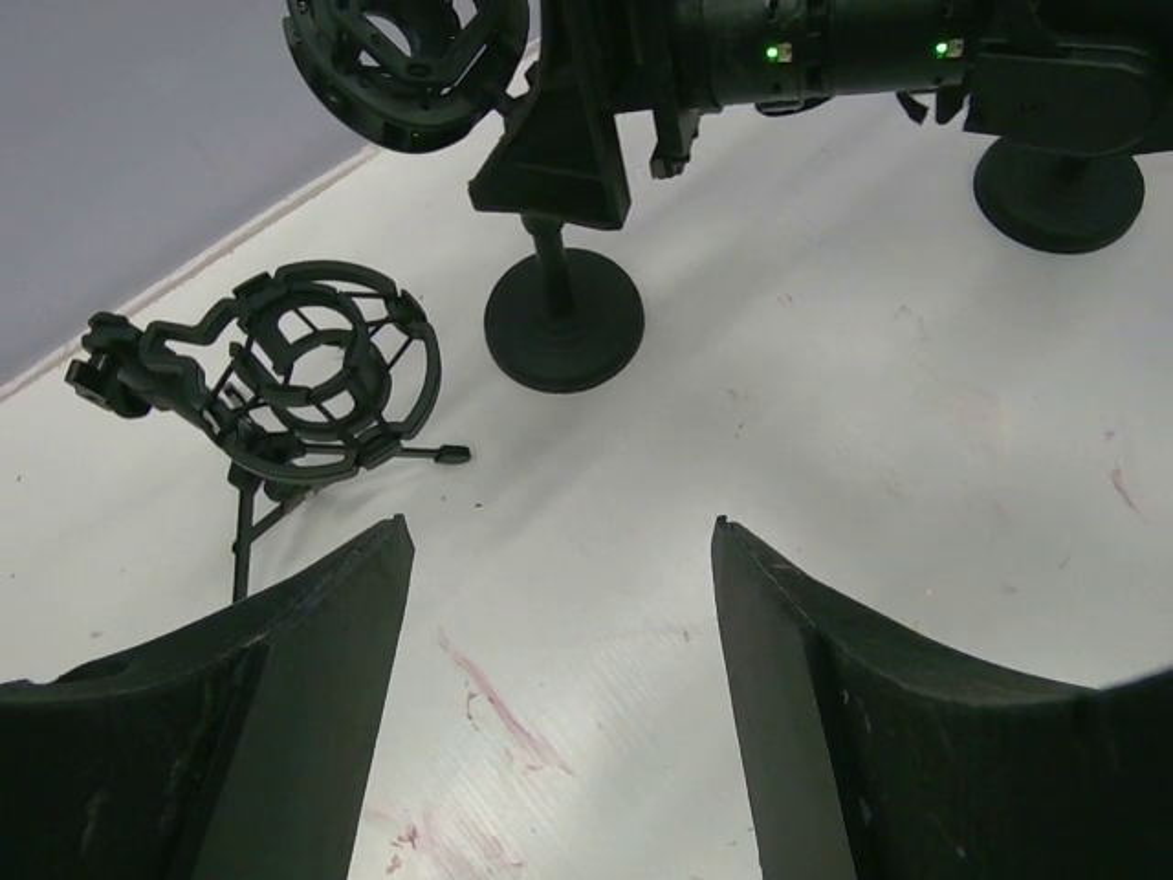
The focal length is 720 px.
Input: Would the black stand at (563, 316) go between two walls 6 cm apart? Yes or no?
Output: no
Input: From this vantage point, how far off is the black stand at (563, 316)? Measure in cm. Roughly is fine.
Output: around 48 cm
